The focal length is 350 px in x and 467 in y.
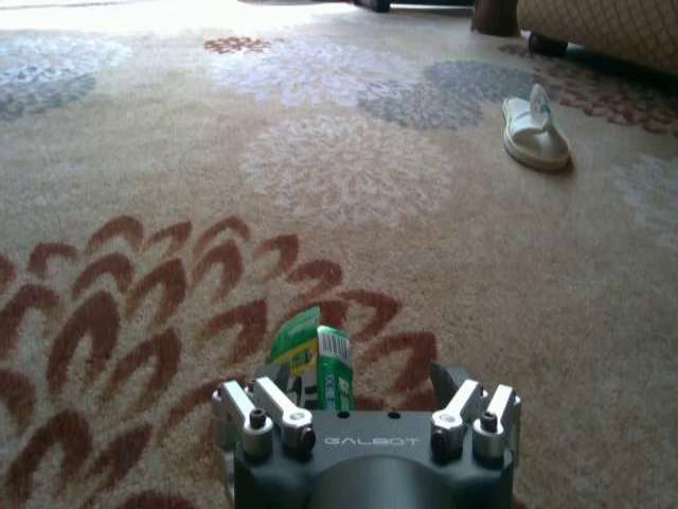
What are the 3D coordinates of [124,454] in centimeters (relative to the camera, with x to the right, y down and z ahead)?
(-14.2, 9.6, 22.3)

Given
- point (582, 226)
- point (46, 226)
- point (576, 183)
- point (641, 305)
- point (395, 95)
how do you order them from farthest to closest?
point (395, 95)
point (576, 183)
point (582, 226)
point (46, 226)
point (641, 305)

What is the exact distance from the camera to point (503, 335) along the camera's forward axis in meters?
0.31

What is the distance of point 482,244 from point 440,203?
8.2 cm

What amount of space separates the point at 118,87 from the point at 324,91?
451 millimetres

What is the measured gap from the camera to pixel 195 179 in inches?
18.67

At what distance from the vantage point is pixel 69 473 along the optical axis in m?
0.21

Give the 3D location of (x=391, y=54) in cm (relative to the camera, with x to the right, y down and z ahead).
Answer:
(15.5, -48.7, 110.2)

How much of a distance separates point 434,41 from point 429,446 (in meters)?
1.38

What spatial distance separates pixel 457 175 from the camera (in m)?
0.53

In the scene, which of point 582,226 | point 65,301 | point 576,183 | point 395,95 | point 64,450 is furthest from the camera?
point 395,95

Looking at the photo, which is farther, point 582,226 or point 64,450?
point 582,226

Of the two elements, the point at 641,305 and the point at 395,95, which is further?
the point at 395,95

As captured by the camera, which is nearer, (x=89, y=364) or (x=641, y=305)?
(x=89, y=364)

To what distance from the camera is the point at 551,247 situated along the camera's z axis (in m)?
0.41

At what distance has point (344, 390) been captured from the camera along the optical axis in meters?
0.22

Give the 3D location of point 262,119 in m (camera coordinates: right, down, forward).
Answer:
(-0.151, -0.194, 0.644)

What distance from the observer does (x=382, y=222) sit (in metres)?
0.42

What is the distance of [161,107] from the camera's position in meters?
0.66

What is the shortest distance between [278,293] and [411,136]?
15.66 inches

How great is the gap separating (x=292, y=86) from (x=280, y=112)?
15.4 cm

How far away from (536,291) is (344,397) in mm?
243

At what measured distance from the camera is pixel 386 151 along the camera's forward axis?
57.5cm
